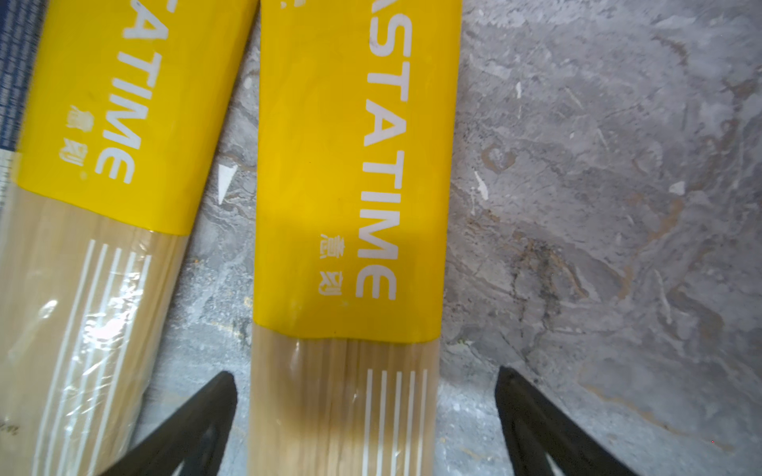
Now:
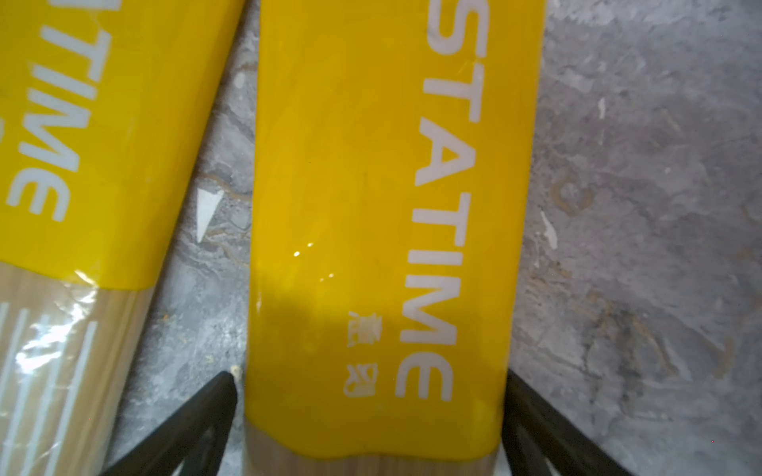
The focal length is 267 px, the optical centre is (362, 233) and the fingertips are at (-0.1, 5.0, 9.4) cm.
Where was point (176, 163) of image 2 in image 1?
[203, 143]
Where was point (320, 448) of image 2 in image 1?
[303, 332]
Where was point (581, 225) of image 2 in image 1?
[506, 180]
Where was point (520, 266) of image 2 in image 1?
[456, 211]
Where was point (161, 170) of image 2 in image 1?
[194, 148]
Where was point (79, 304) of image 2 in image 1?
[140, 242]
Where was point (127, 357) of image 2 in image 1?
[169, 288]
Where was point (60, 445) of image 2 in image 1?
[127, 343]
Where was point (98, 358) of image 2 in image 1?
[151, 285]
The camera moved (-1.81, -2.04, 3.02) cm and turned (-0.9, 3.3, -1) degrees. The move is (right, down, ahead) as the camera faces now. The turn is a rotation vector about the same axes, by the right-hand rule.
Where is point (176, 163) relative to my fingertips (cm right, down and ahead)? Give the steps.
In image 1: (203, 143)
Lens distortion: small, but non-square pixels can throw off triangulation
Estimated depth ≈ 8.7 cm
Right of the camera ≈ -6.1 cm
Down from the camera ≈ -2.1 cm
Offset = (right, down, depth) − fingertips = (-6.1, -2.1, 8.7) − (-0.1, 5.0, 9.4) = (-6.0, -7.1, -0.7) cm
Between the fingers? no
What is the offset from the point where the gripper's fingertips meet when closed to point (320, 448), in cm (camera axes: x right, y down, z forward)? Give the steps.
In image 1: (303, 332)
Lens distortion: small
With the camera's turn undone = (303, 332) rotated by (0.9, -3.3, 1) degrees = (285, 327)
Disparity in y = 327 − 448 = -121 px
Pixels from centre = 327 − 233 = 94 px
Depth = (focal length × move down − pixels from centre × move ahead) ÷ disparity = (267 × (-2.04) − 94 × 3.02) ÷ (-121) = (-544.68 − 283.88) ÷ (-121) = -828.56 ÷ (-121) = 6.8 cm
Right of the camera ≈ -1.1 cm
Down from the camera ≈ 5.2 cm
Offset = (right, down, depth) − fingertips = (-1.1, 5.2, 6.8) − (-0.1, 5.0, 9.4) = (-1.0, 0.2, -2.6) cm
Between the fingers? maybe
